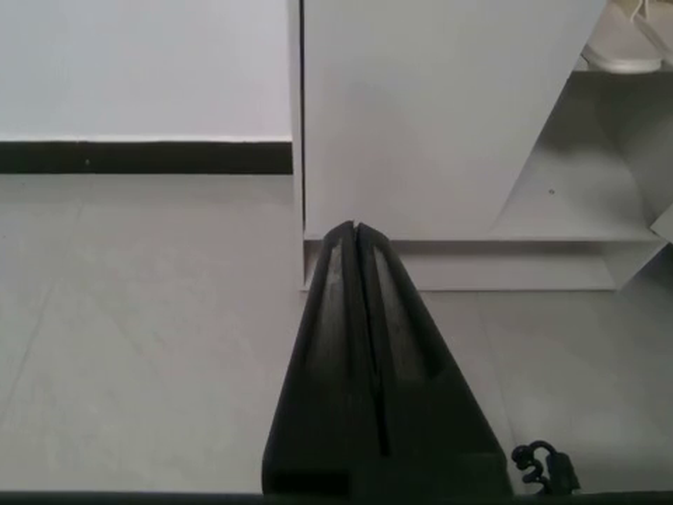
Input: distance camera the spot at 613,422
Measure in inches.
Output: 26.3 in
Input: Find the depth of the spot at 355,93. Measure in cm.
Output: 45.8 cm
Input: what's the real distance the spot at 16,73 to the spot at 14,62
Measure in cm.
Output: 2.0 cm
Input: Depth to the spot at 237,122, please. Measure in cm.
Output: 81.5 cm
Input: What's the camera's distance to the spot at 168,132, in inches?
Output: 32.2 in
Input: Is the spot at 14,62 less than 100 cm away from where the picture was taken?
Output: yes
